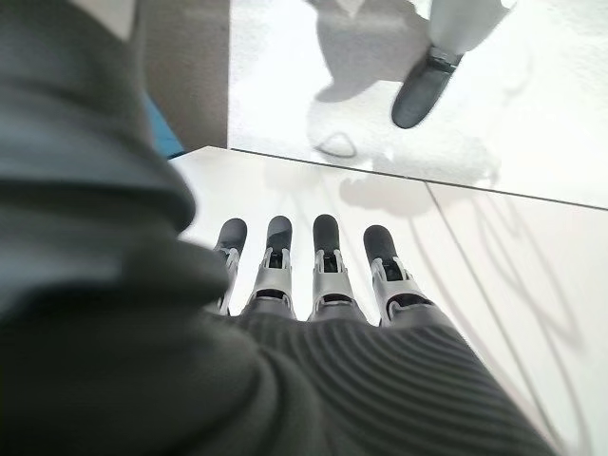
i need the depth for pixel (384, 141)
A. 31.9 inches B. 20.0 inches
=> B
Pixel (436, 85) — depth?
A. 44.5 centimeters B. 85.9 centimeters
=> A
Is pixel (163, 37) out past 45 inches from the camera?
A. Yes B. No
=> B
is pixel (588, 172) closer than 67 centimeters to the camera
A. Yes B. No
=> A
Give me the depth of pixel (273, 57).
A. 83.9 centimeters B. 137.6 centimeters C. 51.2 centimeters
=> C
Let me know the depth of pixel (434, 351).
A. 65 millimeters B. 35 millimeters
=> A
